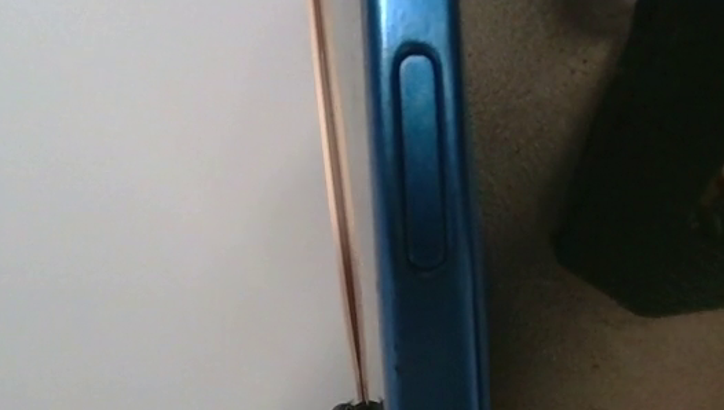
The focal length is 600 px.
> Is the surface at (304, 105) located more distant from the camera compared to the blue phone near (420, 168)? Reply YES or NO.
YES
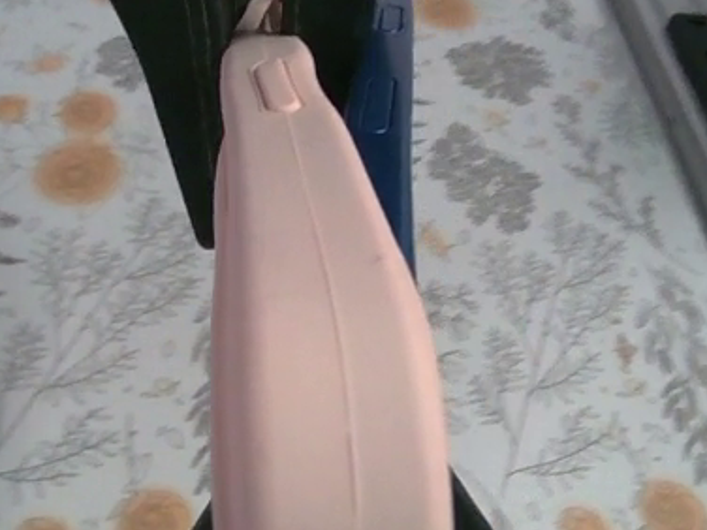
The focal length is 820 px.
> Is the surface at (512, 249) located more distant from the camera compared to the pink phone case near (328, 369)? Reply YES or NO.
YES
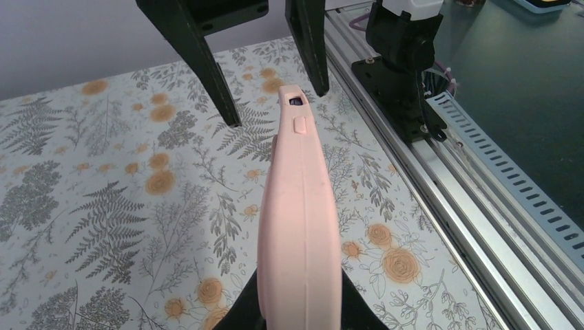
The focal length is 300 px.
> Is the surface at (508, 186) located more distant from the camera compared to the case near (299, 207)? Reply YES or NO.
YES
